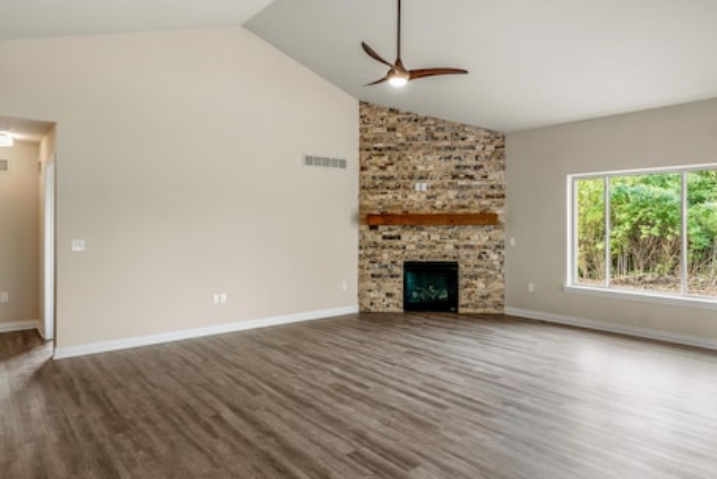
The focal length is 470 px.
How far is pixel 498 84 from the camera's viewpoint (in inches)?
219

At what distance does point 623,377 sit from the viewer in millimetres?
4205

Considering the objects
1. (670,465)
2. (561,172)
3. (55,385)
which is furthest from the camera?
(561,172)

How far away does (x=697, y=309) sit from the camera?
5.28 m

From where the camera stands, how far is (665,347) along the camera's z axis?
205 inches

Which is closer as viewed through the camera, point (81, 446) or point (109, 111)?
point (81, 446)

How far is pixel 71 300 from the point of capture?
5.09 metres

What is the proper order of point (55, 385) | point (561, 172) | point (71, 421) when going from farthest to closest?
point (561, 172), point (55, 385), point (71, 421)

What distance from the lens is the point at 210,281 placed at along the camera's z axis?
5968mm

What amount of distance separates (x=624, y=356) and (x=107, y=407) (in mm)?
4867

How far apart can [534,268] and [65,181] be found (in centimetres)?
608

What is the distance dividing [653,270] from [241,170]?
543 centimetres

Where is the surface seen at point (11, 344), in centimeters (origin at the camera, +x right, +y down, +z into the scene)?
(-408, 123, 570)

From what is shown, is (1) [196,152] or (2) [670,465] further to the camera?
(1) [196,152]

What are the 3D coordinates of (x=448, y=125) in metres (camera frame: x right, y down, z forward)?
(1.43, -1.80, 7.32)

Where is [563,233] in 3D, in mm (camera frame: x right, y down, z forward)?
(2917, -80, 6548)

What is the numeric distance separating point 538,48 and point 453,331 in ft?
11.4

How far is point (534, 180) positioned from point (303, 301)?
12.6 ft

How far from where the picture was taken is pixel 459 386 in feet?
13.1

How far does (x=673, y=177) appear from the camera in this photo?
18.3 feet

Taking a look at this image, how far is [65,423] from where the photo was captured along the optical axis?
3.39 m

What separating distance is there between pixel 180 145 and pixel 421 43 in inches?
121
